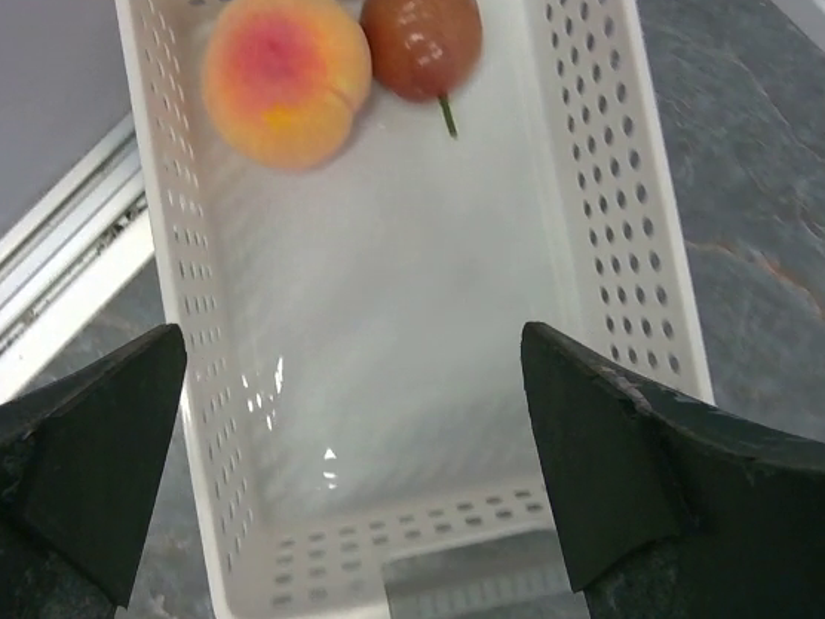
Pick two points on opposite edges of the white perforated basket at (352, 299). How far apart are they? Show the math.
Real size ≈ 20.5 cm
Edges: (161, 276), (672, 193)
Size in the image = sqrt((672 - 161)^2 + (276 - 193)^2) = 518 px
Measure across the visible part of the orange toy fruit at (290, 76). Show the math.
Real size ≈ 6.9 cm
Edges: (211, 38), (358, 109)
Size in the image = sqrt((358 - 211)^2 + (109 - 38)^2) = 163 px
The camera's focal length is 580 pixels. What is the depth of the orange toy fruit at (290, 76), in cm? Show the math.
Depth = focal length * real size / size in the image = 580 * 6.9 / 163 = 24.6 cm
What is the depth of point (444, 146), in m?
0.31
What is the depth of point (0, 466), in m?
0.07
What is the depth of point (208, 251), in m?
0.28
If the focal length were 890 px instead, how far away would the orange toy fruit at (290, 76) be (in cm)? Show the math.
Depth = focal length * real size / size in the image = 890 * 6.9 / 163 = 37.7 cm
